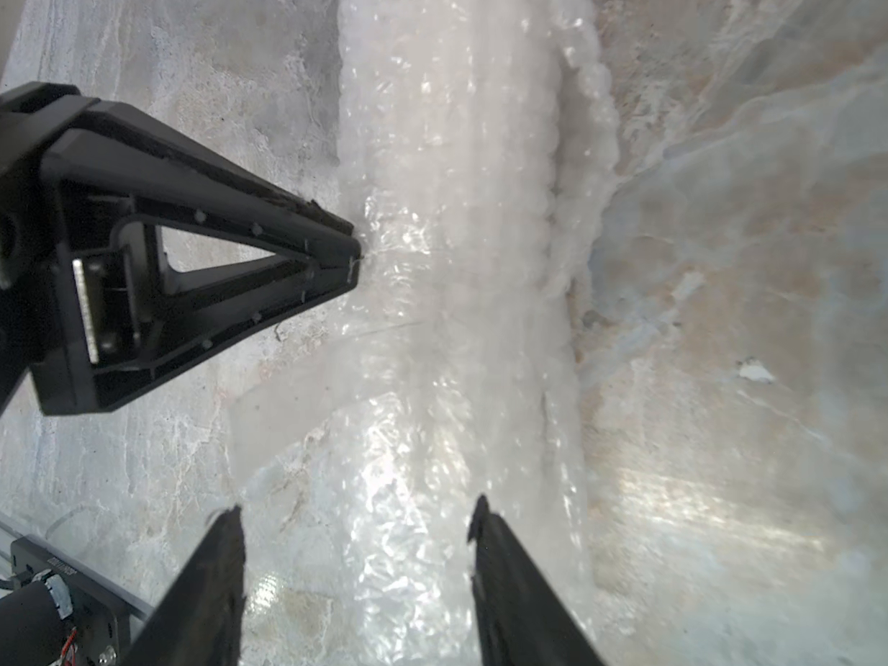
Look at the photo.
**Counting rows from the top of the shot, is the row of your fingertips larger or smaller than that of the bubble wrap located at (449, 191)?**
The row number is larger for the fingertips.

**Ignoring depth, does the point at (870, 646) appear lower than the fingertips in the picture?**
Yes.

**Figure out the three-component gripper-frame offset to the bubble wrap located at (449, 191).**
0.019 meters to the right, 0.042 meters up and 0.075 meters forward to get there.

